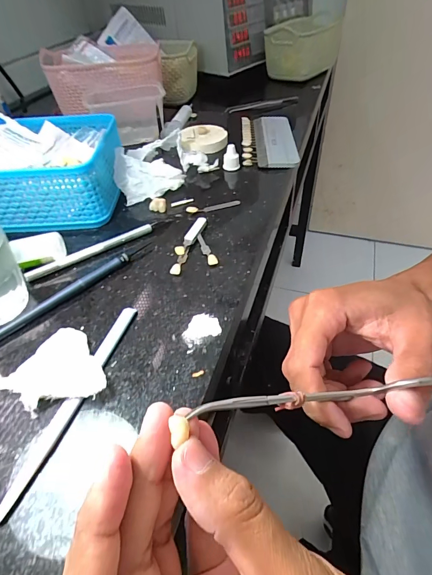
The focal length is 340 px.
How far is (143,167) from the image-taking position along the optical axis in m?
0.36

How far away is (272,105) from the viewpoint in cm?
60.2

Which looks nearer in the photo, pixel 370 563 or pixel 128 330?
pixel 128 330

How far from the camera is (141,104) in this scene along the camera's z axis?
1.517 feet

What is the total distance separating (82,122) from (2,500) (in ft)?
1.20

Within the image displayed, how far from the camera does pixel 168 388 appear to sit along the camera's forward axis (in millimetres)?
212

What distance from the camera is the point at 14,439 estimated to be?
194 mm

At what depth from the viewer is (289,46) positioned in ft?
2.22

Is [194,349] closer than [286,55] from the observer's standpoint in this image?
Yes

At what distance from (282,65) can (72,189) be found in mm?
594

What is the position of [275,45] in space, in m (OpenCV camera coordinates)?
(0.117, -0.476, 0.669)

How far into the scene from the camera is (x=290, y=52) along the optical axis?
68.4 cm

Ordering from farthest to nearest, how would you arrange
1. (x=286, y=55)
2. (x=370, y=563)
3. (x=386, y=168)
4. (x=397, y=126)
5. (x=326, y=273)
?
(x=326, y=273) → (x=386, y=168) → (x=397, y=126) → (x=286, y=55) → (x=370, y=563)

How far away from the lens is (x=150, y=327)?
0.809 ft

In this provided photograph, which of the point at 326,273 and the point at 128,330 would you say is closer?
the point at 128,330

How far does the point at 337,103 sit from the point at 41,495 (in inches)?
45.49

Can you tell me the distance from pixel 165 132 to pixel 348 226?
1.15 metres

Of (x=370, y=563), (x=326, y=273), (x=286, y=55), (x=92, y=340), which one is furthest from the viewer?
(x=326, y=273)

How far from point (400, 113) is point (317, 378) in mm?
1229

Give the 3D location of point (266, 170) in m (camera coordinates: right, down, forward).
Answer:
(0.059, -0.139, 0.403)

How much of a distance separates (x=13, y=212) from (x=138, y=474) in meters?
0.30

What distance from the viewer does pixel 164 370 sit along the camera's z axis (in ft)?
0.72

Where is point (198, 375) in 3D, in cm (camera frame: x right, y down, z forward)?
(-1.1, 5.6, 21.8)
